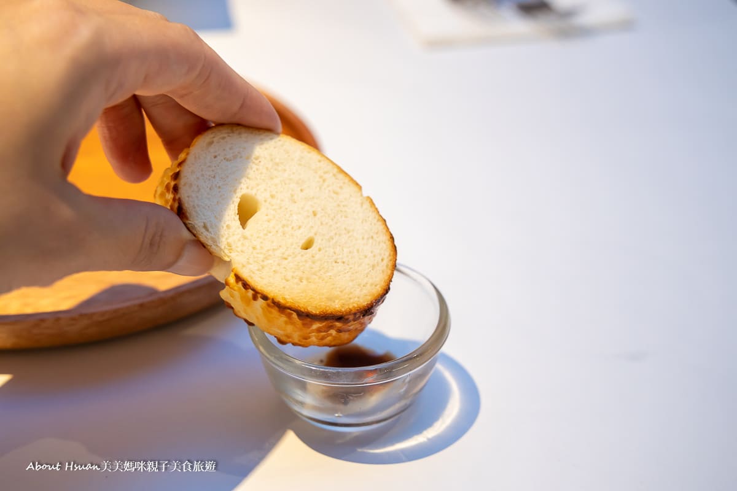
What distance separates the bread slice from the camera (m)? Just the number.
0.298

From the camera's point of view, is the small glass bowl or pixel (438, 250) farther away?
pixel (438, 250)

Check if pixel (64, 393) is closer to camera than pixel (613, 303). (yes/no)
yes

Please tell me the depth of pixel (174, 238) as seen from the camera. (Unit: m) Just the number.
0.275

